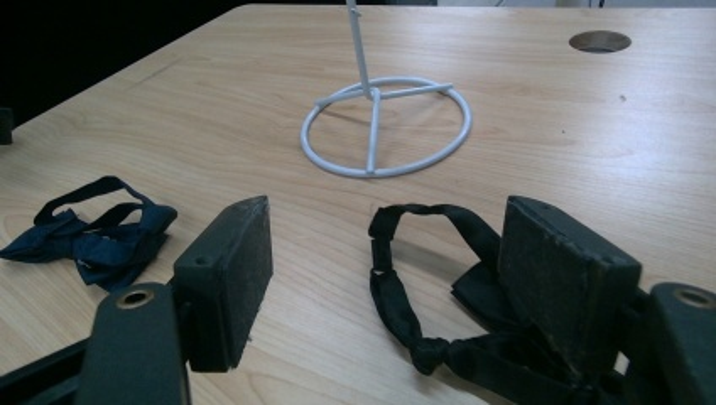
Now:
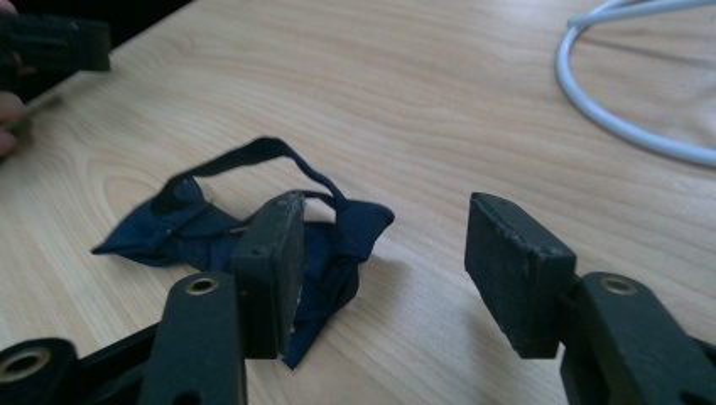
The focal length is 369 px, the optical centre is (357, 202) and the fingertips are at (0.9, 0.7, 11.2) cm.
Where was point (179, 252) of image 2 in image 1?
[54, 248]
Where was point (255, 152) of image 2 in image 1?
[104, 186]
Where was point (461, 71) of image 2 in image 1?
[254, 133]
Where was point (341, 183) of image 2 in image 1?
[164, 201]
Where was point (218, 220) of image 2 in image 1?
[78, 225]
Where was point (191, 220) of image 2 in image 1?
[61, 226]
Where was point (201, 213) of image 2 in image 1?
[68, 222]
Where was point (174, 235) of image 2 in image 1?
[50, 237]
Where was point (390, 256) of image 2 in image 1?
[181, 236]
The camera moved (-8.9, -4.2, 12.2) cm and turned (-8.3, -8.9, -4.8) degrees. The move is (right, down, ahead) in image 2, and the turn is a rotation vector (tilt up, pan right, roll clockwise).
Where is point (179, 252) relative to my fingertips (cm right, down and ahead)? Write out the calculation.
In image 1: (54, 248)
Lens distortion: small
Without the rotation = (54, 248) rotated by (8.3, 8.9, 4.8) degrees = (140, 172)
Shift in y = 172 − 252 = -80 px
Pixels from centre = 172 − 202 = -30 px
Depth = (focal length × move down − pixels from centre × move ahead) / shift = (369 × (-4.2) − (-30) × 12.2) / (-80) = (-1549.8 − (-366)) / (-80) = -1183.8 / (-80) = 14.8 cm
Right of the camera = (x − centre x) × depth / focal length = (179 − 357) × 14.8 / 369 = -7.1 cm
Down from the camera = (y − centre y) × depth / focal length = (252 − 202) × 14.8 / 369 = 2.0 cm
From the fingertips = (right, down, depth) − fingertips = (-7.1, 2.0, 14.8) − (0.9, 0.7, 11.2) = (-8.0, 1.3, 3.6) cm
Between the fingers? no
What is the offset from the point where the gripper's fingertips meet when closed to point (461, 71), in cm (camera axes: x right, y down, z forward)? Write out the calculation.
In image 1: (254, 133)
Lens distortion: small
Without the rotation = (254, 133) rotated by (8.3, 8.9, 4.8) degrees = (319, 72)
Shift in x = 319 − 461 = -142 px
Pixels from centre = 319 − 357 = -38 px
Depth = (focal length × move right − pixels from centre × move ahead) / shift = (369 × (-8.9) − (-38) × 12.2) / (-142) = (-3284.1 − (-463.6)) / (-142) = -2820.5 / (-142) = 19.9 cm
Right of the camera = (x − centre x) × depth / focal length = (461 − 357) × 19.9 / 369 = 5.6 cm
Down from the camera = (y − centre y) × depth / focal length = (71 − 202) × 19.9 / 369 = -7.1 cm
From the fingertips = (right, down, depth) − fingertips = (5.6, -7.1, 19.9) − (0.9, 0.7, 11.2) = (4.7, -7.8, 8.7) cm
Between the fingers? no
